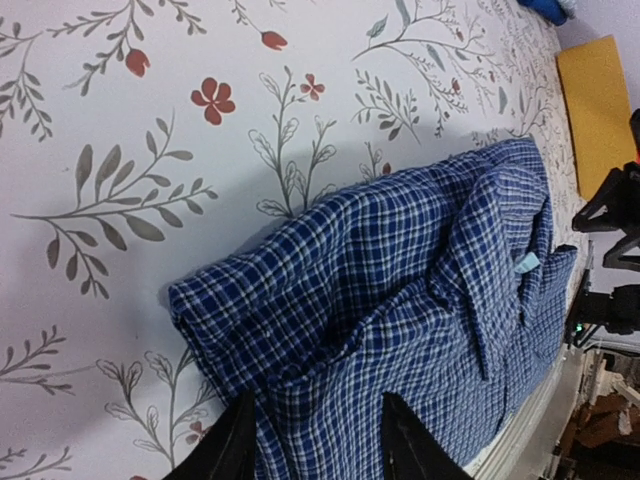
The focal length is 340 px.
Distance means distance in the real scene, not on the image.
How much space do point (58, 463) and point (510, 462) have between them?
0.511 meters

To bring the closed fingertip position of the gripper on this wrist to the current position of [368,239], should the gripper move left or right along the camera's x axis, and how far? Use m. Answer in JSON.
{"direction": "right", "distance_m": 0.019}

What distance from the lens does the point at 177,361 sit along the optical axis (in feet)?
0.348

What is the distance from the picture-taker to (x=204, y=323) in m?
0.094

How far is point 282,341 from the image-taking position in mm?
108

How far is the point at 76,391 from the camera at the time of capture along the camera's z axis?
0.276 ft

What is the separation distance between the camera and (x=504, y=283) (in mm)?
149

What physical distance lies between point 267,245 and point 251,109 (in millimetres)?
53

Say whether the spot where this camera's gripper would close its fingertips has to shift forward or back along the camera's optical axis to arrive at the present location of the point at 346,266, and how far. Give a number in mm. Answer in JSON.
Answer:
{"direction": "forward", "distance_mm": 35}

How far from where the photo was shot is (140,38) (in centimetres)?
9.3

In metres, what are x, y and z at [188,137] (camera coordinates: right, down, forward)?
(-0.044, -0.033, 0.107)

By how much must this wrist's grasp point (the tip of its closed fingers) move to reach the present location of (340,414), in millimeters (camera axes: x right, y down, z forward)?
(8, 11, 15)

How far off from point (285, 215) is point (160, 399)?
8.3 centimetres

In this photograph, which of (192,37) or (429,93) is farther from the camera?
(429,93)

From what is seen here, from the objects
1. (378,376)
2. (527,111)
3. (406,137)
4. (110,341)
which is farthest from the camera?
(527,111)

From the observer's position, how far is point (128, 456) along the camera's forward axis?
0.093 m

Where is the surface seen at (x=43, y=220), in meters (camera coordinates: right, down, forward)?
(-0.082, -0.005, 0.079)

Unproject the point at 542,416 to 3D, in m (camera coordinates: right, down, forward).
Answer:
(0.382, 0.307, 0.435)

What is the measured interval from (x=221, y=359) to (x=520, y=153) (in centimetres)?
25.7

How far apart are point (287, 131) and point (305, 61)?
0.114 ft

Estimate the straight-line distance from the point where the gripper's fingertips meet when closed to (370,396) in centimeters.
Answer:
3.5

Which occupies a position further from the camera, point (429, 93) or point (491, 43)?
point (491, 43)

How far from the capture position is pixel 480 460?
279 millimetres

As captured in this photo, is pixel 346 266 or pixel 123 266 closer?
pixel 123 266

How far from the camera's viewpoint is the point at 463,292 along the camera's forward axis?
14.1 centimetres

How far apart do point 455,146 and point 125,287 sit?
0.663 feet

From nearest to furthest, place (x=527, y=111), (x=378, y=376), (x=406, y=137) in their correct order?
(x=378, y=376)
(x=406, y=137)
(x=527, y=111)
